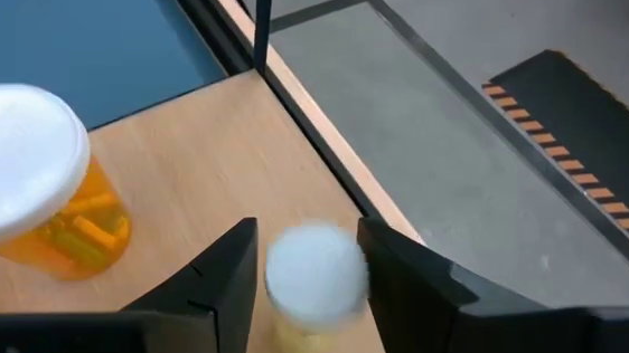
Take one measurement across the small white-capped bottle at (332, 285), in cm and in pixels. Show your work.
True size ~ 2.5 cm
Endpoints: (270, 298), (369, 278)
Apparent size = sqrt((369 - 270)**2 + (298 - 278)**2) = 101 px
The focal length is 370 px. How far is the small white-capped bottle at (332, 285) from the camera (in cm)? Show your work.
Depth = focal length * true size / apparent size = 370 * 2.5 / 101 = 9.2 cm
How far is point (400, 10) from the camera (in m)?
1.645
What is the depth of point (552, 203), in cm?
123.3
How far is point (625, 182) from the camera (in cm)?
129.4
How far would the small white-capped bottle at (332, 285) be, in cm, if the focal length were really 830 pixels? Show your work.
Depth = focal length * true size / apparent size = 830 * 2.5 / 101 = 20.5 cm
